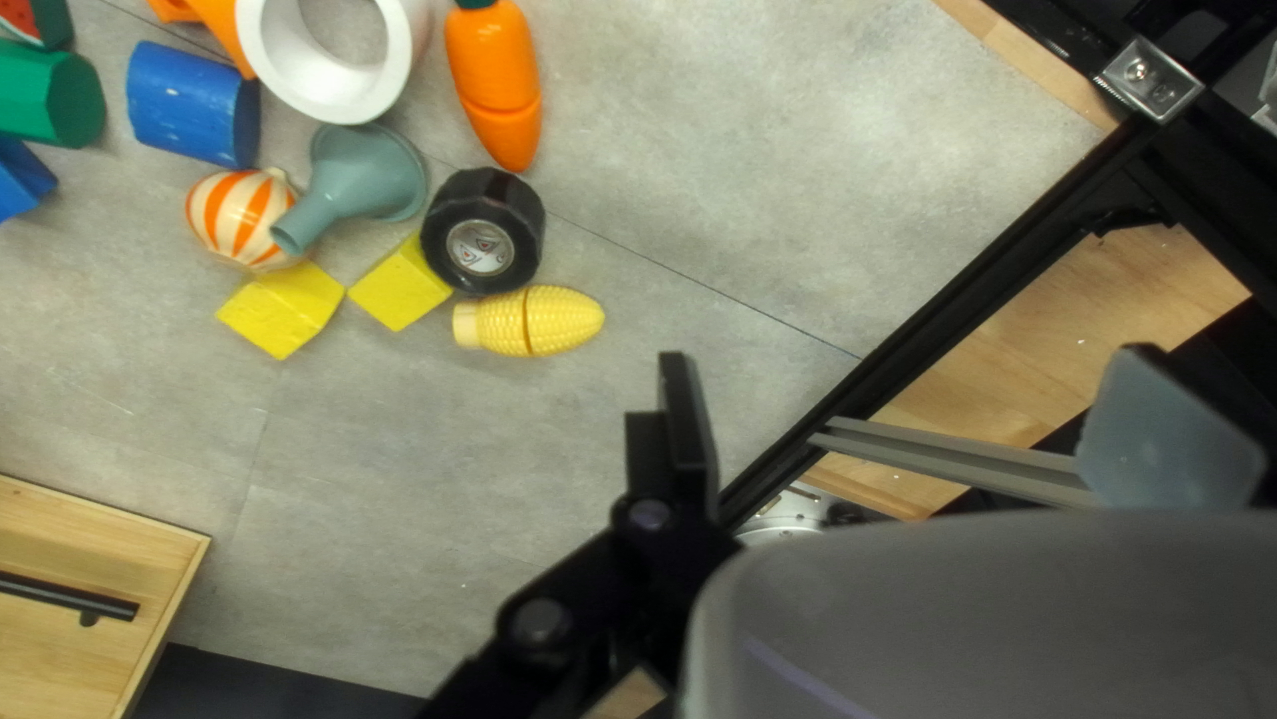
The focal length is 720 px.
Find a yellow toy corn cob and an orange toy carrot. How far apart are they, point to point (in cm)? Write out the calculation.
Yellow toy corn cob: pixel (529, 321), depth: about 36.7 cm
Orange toy carrot: pixel (499, 82), depth: about 28.3 cm
Gap in the image plane: about 8.9 cm
Depth gap = 36.7 - 28.3 = 8.4 cm
Total distance = sqrt(gap in the image plane^2 + depth gap^2) = sqrt(8.9^2 + 8.4^2) = 12.2 cm
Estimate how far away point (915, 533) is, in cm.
8.1
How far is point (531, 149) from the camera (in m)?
0.315
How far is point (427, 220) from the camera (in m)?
0.330
